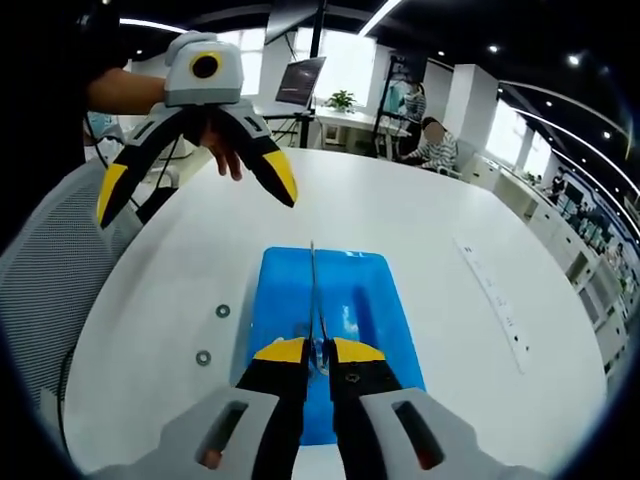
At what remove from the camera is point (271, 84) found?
3027 millimetres

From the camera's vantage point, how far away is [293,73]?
2.346 ft

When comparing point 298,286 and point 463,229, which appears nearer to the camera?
point 298,286

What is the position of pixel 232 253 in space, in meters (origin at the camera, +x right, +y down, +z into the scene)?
(-0.116, 0.012, 0.259)

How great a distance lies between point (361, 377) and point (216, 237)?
273mm

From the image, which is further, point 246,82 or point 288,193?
point 246,82

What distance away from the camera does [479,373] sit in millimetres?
157

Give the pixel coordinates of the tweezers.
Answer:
(312, 285)

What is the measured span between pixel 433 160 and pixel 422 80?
0.82m

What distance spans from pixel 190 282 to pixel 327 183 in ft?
1.15

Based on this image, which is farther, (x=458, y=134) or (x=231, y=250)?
(x=458, y=134)

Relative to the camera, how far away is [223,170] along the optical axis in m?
0.24

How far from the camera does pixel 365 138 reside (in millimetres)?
2544

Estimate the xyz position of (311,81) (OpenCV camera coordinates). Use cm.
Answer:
(-3.8, -62.0, 62.8)

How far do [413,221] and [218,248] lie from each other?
1.144 feet

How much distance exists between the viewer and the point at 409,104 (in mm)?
1447

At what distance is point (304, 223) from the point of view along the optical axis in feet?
1.09

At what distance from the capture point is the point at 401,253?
1.007 feet
